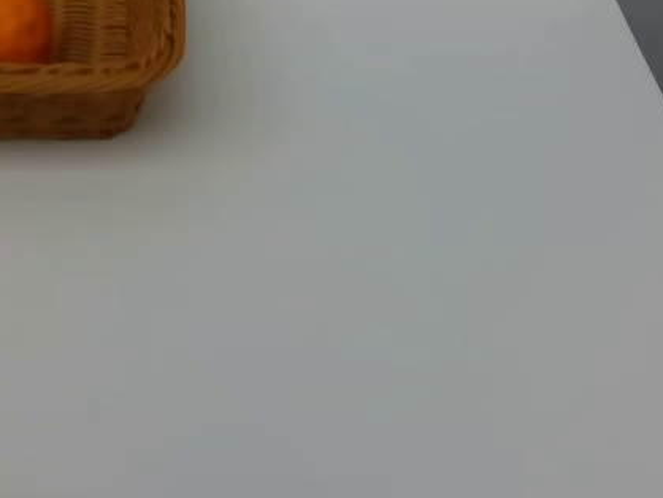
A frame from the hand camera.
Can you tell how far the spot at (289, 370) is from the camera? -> approximately 0.449 metres
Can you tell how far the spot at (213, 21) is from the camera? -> approximately 0.620 metres
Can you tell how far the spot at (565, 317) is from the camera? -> approximately 0.489 metres
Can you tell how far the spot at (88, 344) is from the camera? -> approximately 0.446 metres
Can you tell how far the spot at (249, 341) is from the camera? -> approximately 0.457 metres
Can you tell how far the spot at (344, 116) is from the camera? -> approximately 0.573 metres
